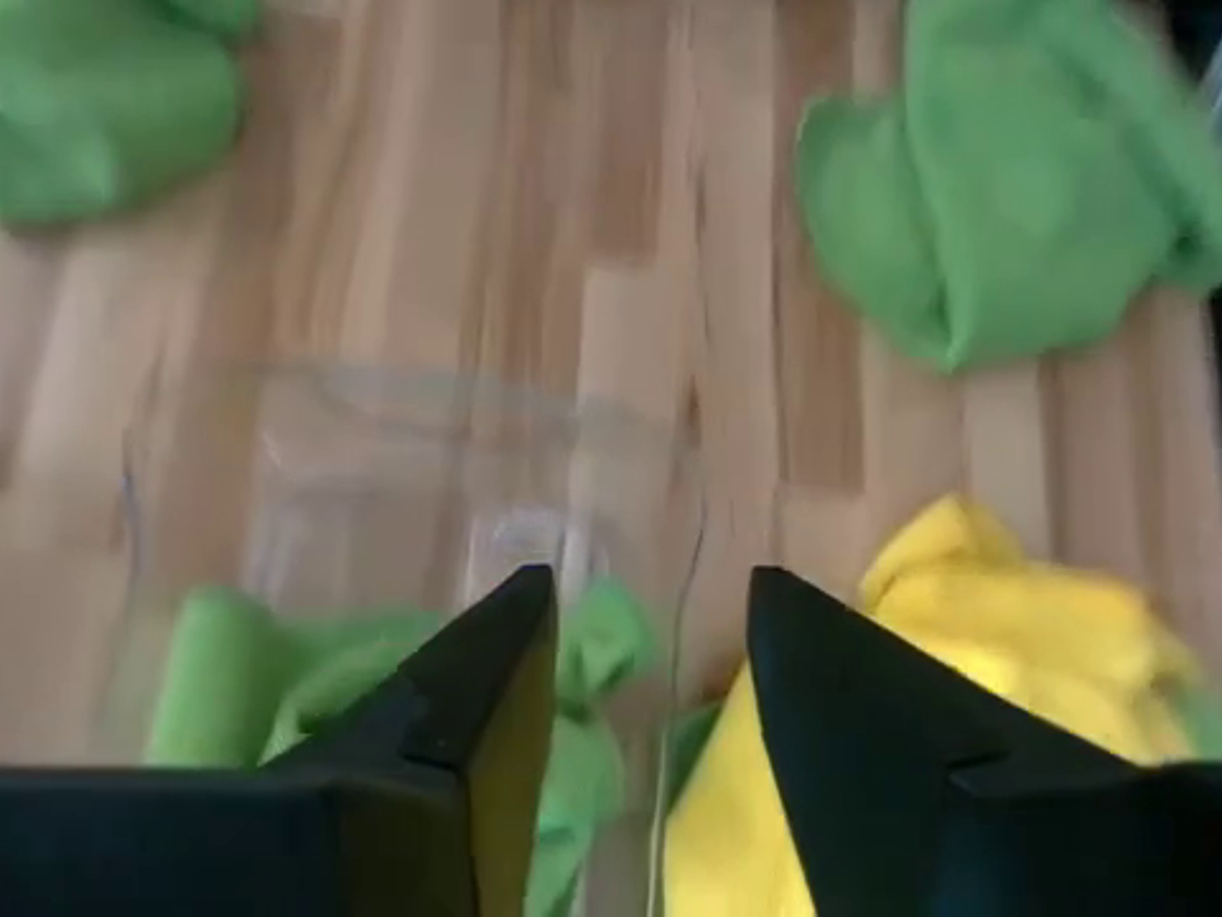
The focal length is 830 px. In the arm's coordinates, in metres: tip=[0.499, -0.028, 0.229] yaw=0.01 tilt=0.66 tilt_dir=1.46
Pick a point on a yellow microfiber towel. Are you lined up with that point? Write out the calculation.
Yellow microfiber towel: at (1047, 632)
Going straight down, the gripper lands at: (574, 678)
Gap right in the image ≈ 0.177 m
Gap up in the image ≈ 0.017 m
Image right, in the arm's axes = (cos(yaw), sin(yaw)) = (cos(0.01), sin(0.01)) = (1.000, 0.010)
Image up, in the arm's axes = (-sin(yaw), cos(yaw)) = (-0.010, 1.000)
Move = gap right × image right + gap up × image up = 0.177 × (1.000, 0.010) + 0.017 × (-0.010, 1.000) = (0.177, 0.019) m
New position = tip + move = (0.499, -0.028) + (0.177, 0.019) = (0.676, -0.009) m
Length of the move = √(0.177² + 0.019²) = 0.178 m
Lined up (within 0.02 m)? 0.178 ≥ 0.02, so no
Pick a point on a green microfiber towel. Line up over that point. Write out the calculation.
Green microfiber towel: at (1024, 189)
Going straight down, the gripper lands at: (574, 678)
Gap right in the image ≈ 0.212 m
Gap up in the image ≈ 0.221 m
Image right, in the arm's axes = (cos(yaw), sin(yaw)) = (cos(0.01), sin(0.01)) = (1.000, 0.010)
Image up, in the arm's axes = (-sin(yaw), cos(yaw)) = (-0.010, 1.000)
Move = gap right × image right + gap up × image up = 0.212 × (1.000, 0.010) + 0.221 × (-0.010, 1.000) = (0.210, 0.223) m
New position = tip + move = (0.499, -0.028) + (0.210, 0.223) = (0.709, 0.195) m
Length of the move = √(0.210² + 0.223²) = 0.306 m
Already lined up (within 0.02 m)? 0.306 ≥ 0.02, so no
